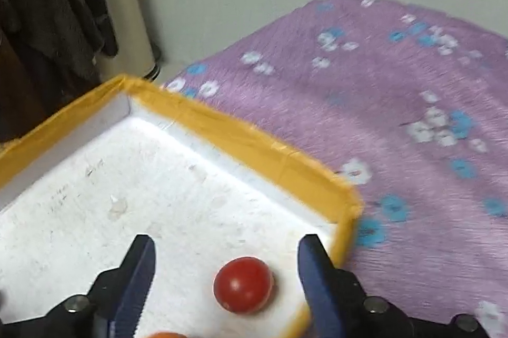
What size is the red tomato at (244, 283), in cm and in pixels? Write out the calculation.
Physical size ≈ 3.1 cm
Opposite edges: (226, 310), (262, 260)
Size in the image = √((262 - 226)² + (310 - 260)²) = 62 px
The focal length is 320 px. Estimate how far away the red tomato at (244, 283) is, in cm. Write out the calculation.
Distance from the camera = focal length × physical size / size in the image = 320 × 3.1 / 62 = 16.0 cm
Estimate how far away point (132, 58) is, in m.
1.82
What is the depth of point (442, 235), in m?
0.18
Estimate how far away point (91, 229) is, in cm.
20.9
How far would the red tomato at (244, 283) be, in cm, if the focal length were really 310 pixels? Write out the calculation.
Distance from the camera = focal length × physical size / size in the image = 310 × 3.1 / 62 = 15.5 cm
